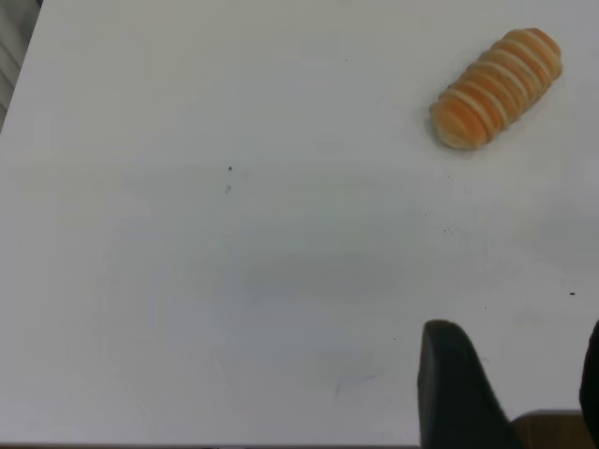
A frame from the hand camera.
Q: Width across the bread, please.
A: 61 mm.
Q: What depth would a depth sensor at the camera report for the bread?
A: 495 mm.
